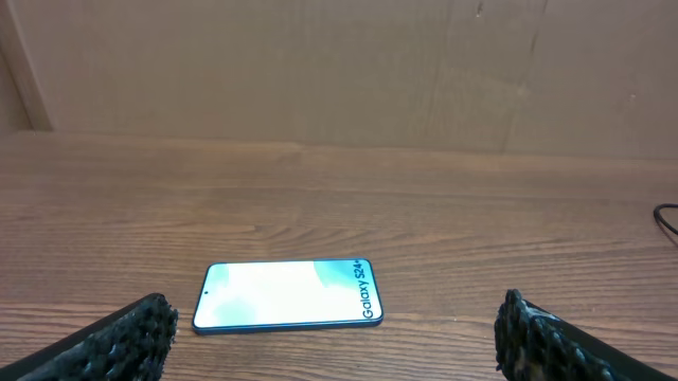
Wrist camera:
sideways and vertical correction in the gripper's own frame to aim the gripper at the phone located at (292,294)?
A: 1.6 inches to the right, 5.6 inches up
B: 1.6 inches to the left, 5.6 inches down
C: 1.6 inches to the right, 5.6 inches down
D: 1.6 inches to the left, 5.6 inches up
B
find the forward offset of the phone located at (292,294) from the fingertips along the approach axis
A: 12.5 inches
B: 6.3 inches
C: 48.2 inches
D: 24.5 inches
B
